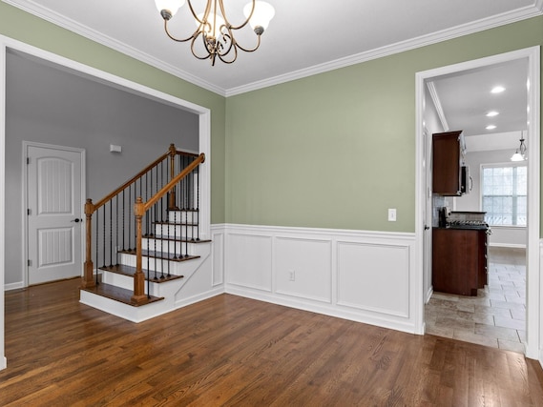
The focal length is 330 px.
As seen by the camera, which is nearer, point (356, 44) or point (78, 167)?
point (356, 44)

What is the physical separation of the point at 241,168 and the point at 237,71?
116cm

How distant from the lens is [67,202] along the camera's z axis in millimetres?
5024

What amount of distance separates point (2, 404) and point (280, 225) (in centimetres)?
272

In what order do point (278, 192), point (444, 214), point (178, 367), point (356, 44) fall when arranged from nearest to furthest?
point (178, 367) → point (356, 44) → point (278, 192) → point (444, 214)

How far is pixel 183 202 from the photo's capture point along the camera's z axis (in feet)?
17.6

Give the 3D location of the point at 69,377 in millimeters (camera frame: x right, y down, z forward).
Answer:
(-1362, 1176, 2222)

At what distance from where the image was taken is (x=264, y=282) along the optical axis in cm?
397

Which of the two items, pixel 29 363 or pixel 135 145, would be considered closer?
pixel 29 363

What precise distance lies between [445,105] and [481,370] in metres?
3.78

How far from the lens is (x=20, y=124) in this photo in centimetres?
451

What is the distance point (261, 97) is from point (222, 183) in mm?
1194

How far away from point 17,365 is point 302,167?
3.00m

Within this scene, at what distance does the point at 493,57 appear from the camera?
264cm

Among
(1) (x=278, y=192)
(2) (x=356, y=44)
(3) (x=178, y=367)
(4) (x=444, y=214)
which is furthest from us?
(4) (x=444, y=214)

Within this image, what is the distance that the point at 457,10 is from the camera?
2.50 m

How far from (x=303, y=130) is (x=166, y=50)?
5.32 feet

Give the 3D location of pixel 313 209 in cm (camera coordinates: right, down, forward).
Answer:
(47, 6, 363)

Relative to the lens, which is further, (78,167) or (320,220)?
(78,167)

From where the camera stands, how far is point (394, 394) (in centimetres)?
204

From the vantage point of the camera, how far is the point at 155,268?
3713mm

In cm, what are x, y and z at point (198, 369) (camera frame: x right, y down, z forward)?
(-53, 119, 235)

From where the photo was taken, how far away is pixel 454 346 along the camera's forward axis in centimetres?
270
